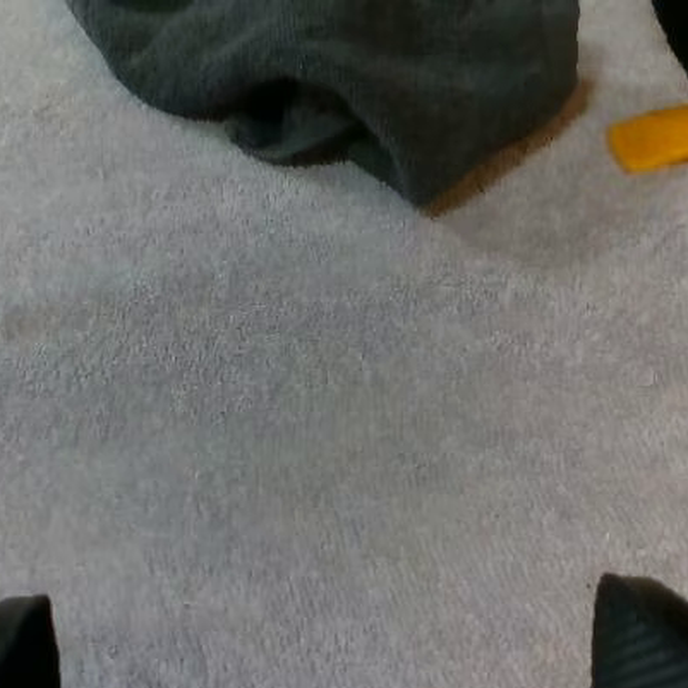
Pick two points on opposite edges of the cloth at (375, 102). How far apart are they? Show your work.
True size ≈ 17.9 cm
Endpoints: (148, 102), (563, 102)
Size in the image = 563 − 148 = 415 px
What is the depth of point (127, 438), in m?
0.36
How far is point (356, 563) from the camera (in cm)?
31.1
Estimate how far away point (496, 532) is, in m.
0.31
